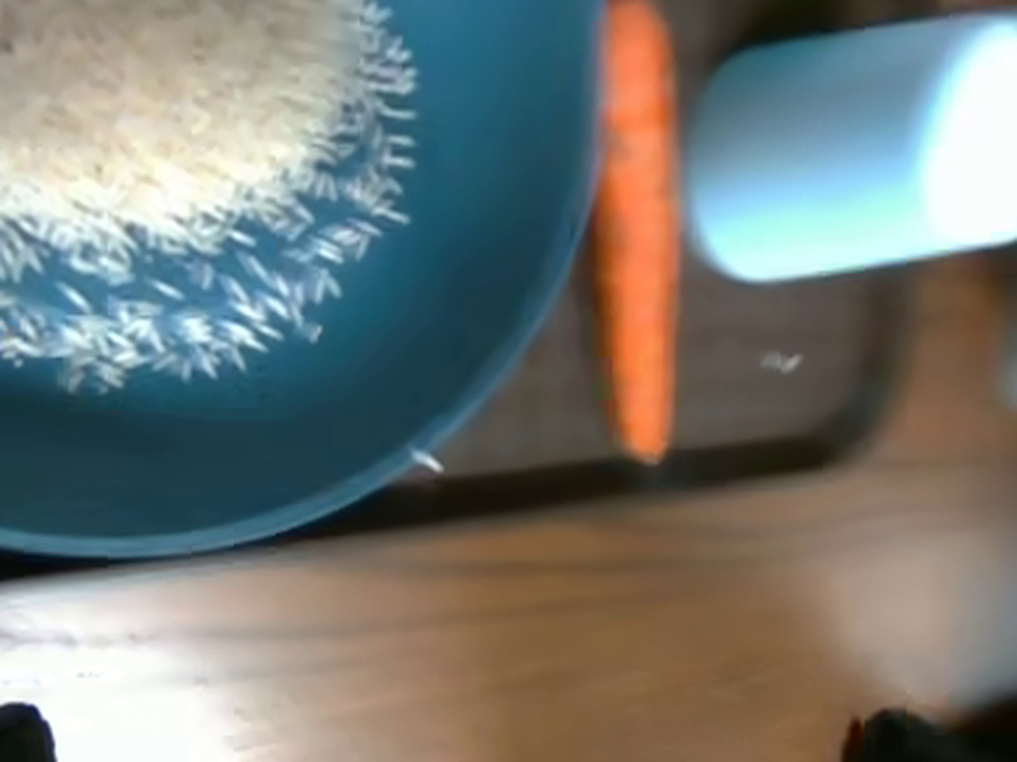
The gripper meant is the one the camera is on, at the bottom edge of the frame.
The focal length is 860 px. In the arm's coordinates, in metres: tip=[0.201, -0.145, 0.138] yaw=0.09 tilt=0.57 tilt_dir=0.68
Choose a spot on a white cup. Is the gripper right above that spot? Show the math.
White cup: at (884, 148)
Going straight down, the gripper lands at: (232, 551)
Gap right in the picture ≈ 0.163 m
Gap up in the picture ≈ 0.094 m
Picture right, in the arm's axes = (cos(yaw), sin(yaw)) = (cos(0.09), sin(0.09)) = (0.996, 0.090)
Picture up, in the arm's axes = (-sin(yaw), cos(yaw)) = (-0.090, 0.996)
Move = gap right × picture right + gap up × picture up = 0.163 × (0.996, 0.090) + 0.094 × (-0.090, 0.996) = (0.154, 0.108) m
New position = tip + move = (0.201, -0.145) + (0.154, 0.108) = (0.355, -0.037) m
Length of the move = √(0.154² + 0.108²) = 0.188 m
Lined up (within 0.02 m)? 0.188 ≥ 0.02, so no
